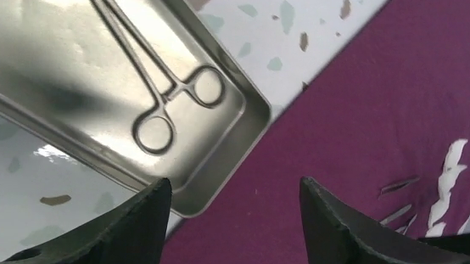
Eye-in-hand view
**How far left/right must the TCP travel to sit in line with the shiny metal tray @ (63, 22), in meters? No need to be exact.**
0.08 m left, roughly.

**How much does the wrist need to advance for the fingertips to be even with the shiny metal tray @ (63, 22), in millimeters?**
Estimated 56 mm.

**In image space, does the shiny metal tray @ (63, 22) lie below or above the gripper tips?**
The shiny metal tray @ (63, 22) appears above the gripper tips in the image.

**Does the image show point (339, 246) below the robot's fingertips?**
Yes.

